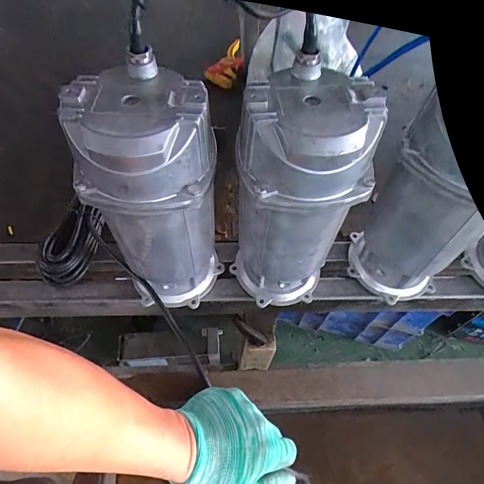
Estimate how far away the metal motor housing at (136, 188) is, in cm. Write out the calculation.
Edge pixels: (128, 49), (172, 307)
Real size ≈ 29.8 cm
Size in pixels = √((172 − 128)² + (307 − 49)²) = 262 px
Focal length ≈ 360 px
Distance = focal length × real size ÷ size in pixels = 360 × 29.8 ÷ 262 = 40.9 cm
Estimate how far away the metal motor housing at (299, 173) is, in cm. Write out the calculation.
Edge pixels: (321, 68), (281, 306)
Real size ≈ 28.1 cm
Size in pixels = √((321 − 281)² + (306 − 68)²) = 241 px
Distance = focal length × real size ÷ size in pixels = 360 × 28.1 ÷ 241 = 42.0 cm
